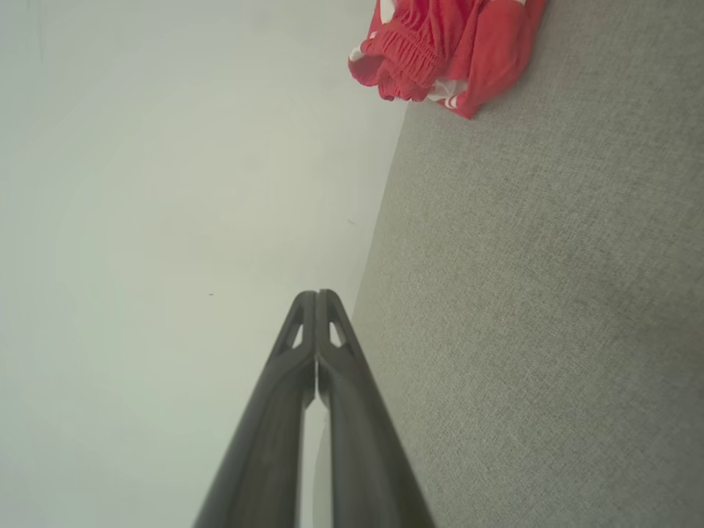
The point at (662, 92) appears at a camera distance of 16.0 centimetres.
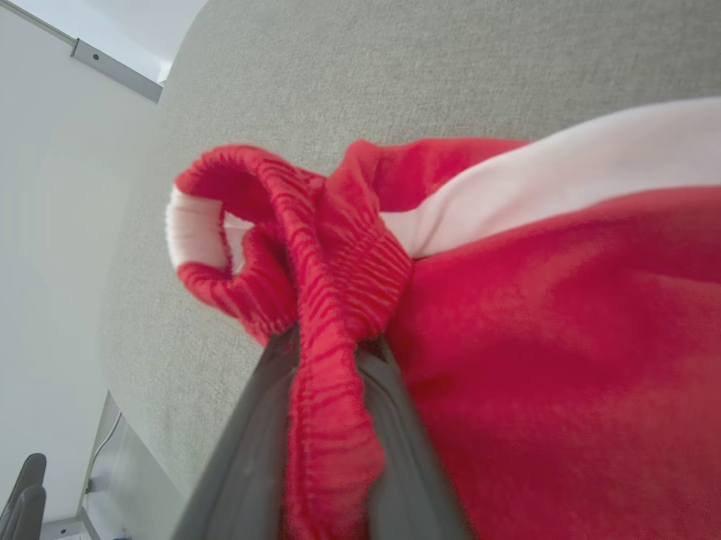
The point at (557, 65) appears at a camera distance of 13.9 centimetres.
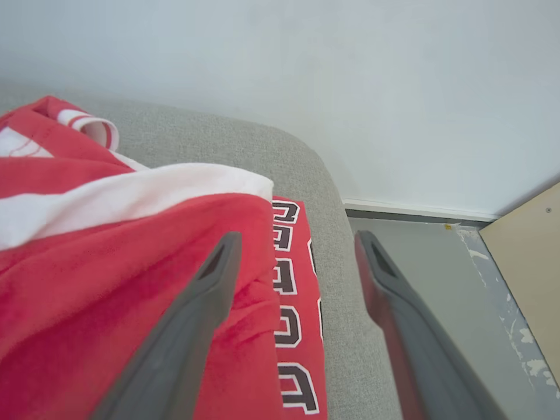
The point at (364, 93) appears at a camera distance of 44.3 centimetres.
